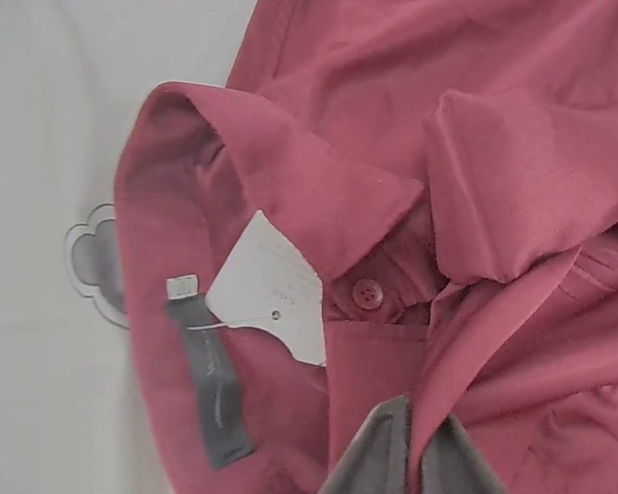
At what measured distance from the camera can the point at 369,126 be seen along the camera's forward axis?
0.536 feet

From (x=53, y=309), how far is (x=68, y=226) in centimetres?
3.1

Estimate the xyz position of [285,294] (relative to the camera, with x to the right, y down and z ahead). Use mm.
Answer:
(-8, 16, 143)

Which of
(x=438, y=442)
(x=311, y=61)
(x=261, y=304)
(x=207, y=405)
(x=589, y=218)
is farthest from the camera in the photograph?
(x=311, y=61)

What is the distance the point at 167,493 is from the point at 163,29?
0.644 ft

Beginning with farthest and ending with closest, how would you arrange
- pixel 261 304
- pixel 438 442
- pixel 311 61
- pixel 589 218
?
pixel 311 61, pixel 261 304, pixel 589 218, pixel 438 442

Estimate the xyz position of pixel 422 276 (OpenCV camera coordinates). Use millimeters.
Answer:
(41, 12, 146)

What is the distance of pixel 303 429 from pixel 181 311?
54 mm

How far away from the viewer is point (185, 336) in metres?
0.125

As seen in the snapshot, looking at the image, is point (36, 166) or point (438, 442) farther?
point (36, 166)

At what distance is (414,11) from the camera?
17.5 centimetres

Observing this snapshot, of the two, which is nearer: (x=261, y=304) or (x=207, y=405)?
(x=207, y=405)

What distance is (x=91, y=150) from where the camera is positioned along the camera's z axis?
0.161m

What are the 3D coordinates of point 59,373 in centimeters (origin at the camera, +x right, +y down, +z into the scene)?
(-8.9, 4.5, 13.6)

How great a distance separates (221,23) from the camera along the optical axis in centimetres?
18.7

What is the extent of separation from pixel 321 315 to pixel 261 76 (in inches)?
4.07

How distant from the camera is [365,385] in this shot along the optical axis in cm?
11.9

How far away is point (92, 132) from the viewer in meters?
0.164

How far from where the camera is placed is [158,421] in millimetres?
115

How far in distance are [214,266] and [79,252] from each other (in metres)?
0.053

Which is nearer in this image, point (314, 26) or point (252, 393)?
point (252, 393)

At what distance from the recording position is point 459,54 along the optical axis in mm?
176

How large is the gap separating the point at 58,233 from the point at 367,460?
0.457ft
